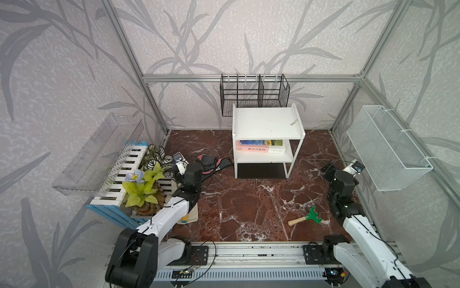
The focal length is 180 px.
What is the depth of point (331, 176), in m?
0.724
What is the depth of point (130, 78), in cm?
90.2
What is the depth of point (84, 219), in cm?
64.0
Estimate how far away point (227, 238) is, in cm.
79.6
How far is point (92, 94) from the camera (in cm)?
67.7
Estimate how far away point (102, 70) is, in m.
0.724
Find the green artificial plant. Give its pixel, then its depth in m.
(138, 184), 0.725 m
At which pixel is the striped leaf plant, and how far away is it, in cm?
(154, 155), 78.2 cm
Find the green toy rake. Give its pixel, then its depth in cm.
(313, 215), 86.1 cm
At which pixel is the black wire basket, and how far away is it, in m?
(240, 89), 1.044 m
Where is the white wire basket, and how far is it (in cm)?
(385, 160), 80.4 cm
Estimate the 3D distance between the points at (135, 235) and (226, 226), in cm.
46.4
